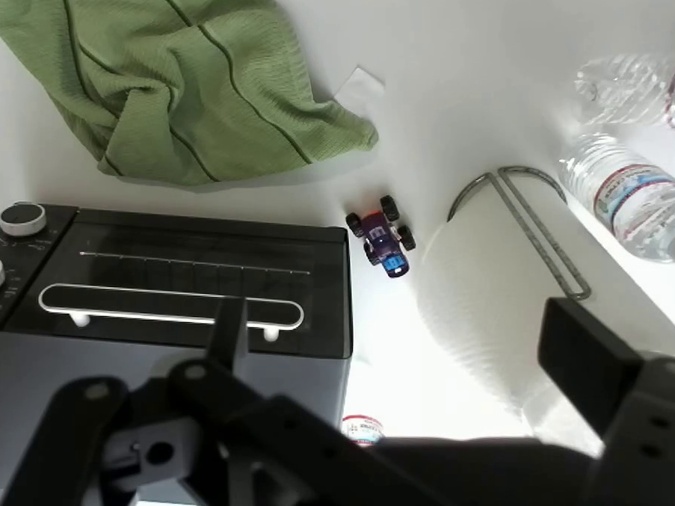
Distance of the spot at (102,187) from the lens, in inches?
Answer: 22.8 in
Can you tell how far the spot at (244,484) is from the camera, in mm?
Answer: 96 mm
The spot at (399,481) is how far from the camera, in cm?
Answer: 7.6 cm
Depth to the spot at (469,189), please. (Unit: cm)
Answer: 58.7 cm
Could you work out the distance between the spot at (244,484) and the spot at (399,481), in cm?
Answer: 3.3 cm
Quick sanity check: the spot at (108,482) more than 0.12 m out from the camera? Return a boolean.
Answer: false
